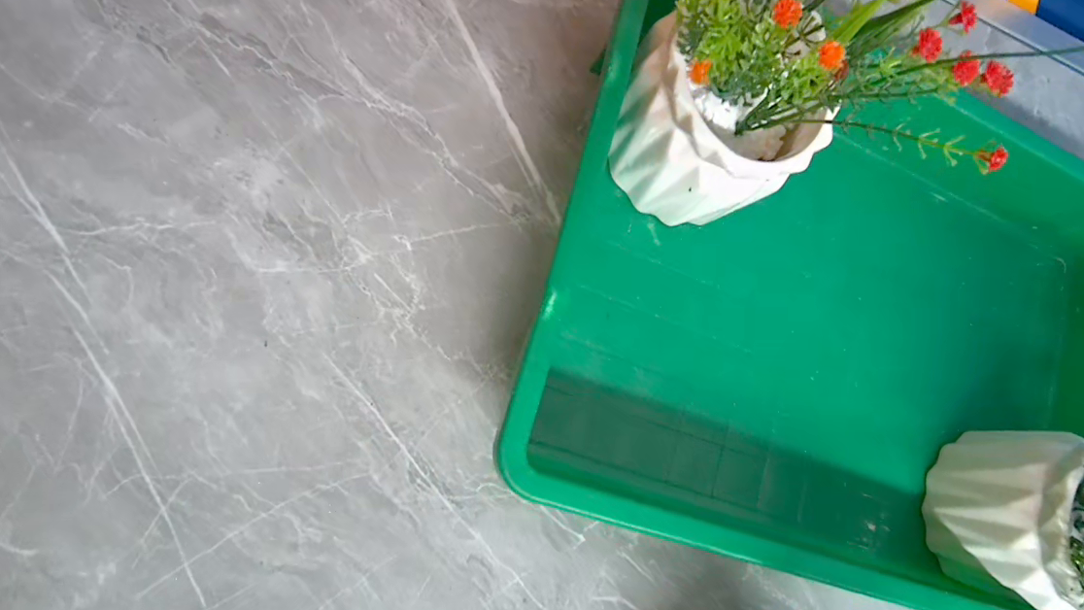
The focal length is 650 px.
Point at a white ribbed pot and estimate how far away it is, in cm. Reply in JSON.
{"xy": [688, 182], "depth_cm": 29.5}
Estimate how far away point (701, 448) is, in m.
0.351
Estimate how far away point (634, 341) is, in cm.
34.3
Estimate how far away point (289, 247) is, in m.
0.296
